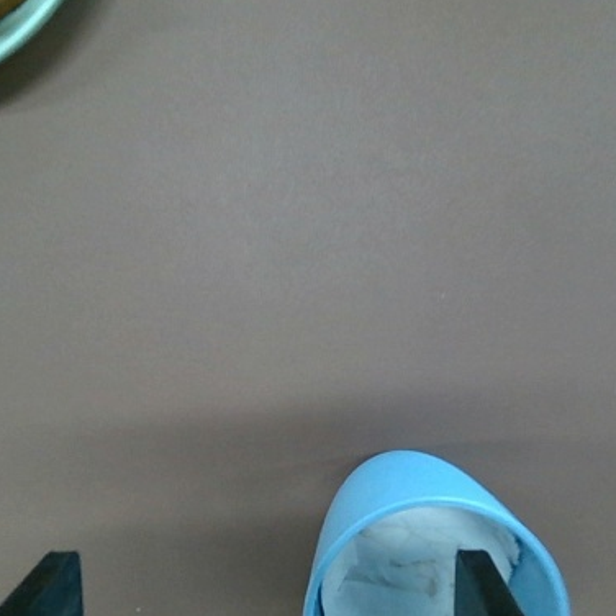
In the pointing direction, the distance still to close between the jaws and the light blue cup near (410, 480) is 59 mm.
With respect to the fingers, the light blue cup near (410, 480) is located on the right.
